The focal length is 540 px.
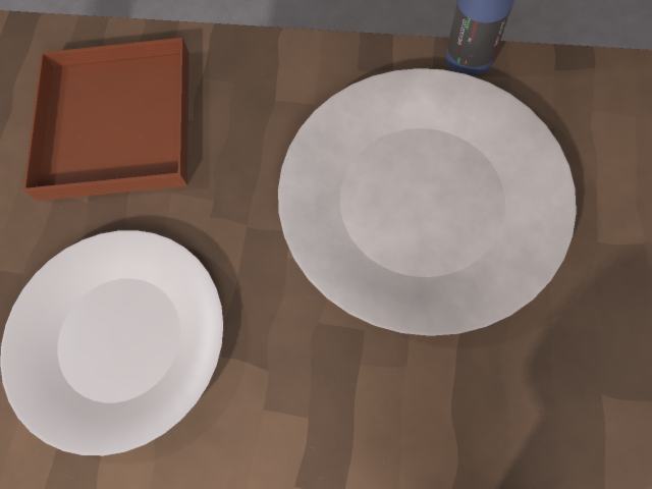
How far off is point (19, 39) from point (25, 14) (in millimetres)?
35

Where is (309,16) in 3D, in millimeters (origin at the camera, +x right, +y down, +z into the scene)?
(-48, -652, 1561)

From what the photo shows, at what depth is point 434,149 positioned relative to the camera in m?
0.535

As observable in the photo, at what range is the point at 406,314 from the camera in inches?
18.33

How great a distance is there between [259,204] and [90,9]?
1424mm

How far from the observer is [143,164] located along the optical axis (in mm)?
551

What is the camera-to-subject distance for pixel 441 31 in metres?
1.514

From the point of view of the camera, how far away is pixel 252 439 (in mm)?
455

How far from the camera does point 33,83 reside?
0.599 metres

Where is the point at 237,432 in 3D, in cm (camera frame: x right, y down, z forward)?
(-7.4, 15.8, 45.7)

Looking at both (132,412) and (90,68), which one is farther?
(90,68)

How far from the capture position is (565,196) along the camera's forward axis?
1.608 feet

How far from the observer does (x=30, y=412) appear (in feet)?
1.499

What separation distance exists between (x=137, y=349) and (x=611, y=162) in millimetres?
476

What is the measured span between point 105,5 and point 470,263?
5.113 ft

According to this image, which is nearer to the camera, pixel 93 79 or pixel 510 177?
pixel 510 177

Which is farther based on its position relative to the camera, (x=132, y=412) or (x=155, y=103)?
(x=155, y=103)
